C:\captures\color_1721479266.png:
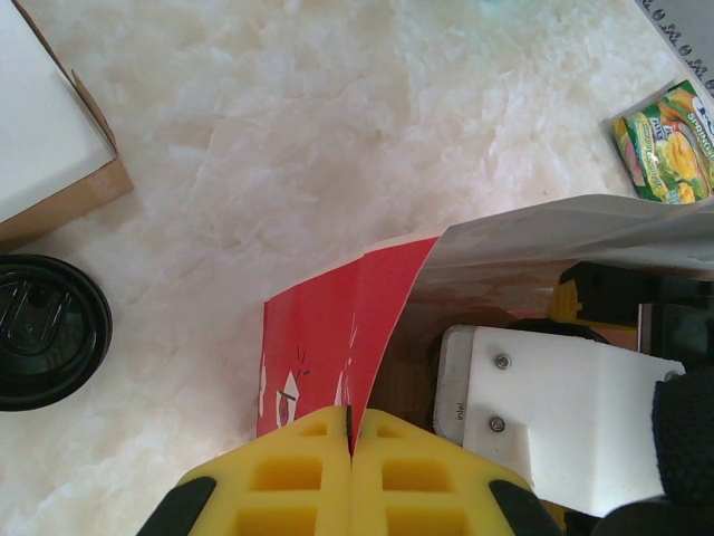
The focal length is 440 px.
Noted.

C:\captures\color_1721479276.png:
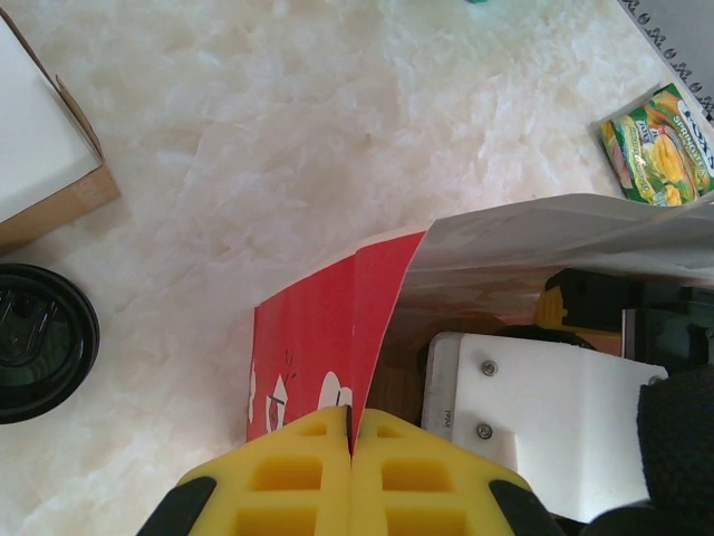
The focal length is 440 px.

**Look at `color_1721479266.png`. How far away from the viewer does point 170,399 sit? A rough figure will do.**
It's 0.30 m away.

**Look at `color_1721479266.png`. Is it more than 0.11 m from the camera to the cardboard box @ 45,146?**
Yes

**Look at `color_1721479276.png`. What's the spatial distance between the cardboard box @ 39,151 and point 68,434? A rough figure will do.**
0.17 m or so.

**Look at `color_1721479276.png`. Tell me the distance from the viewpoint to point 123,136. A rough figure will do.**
About 0.31 m.

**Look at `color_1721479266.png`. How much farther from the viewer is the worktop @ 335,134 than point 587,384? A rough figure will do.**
Estimated 0.23 m.

